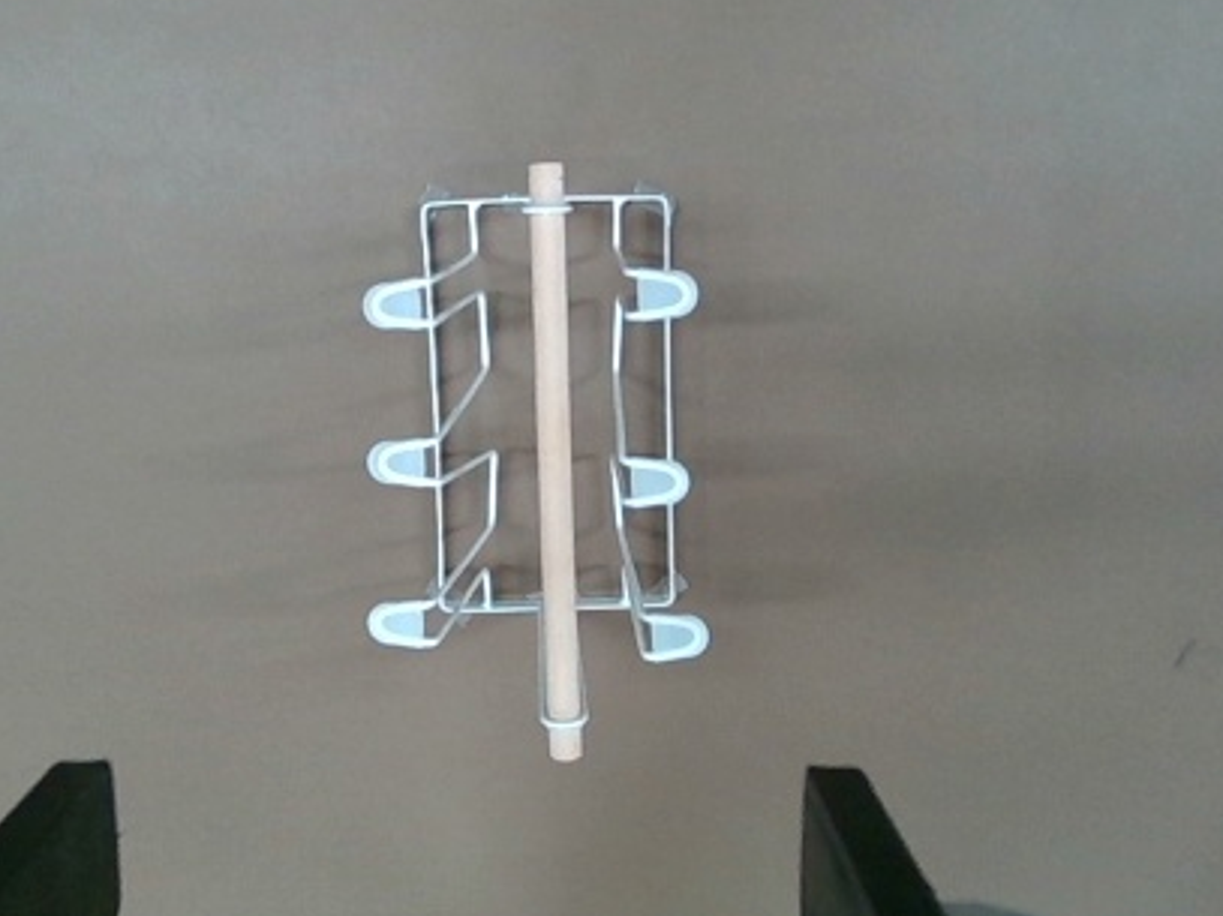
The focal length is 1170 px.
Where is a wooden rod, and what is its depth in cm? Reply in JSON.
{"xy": [545, 175], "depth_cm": 45.7}
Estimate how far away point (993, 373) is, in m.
0.648
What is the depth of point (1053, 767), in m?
0.687
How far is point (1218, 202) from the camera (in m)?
0.632
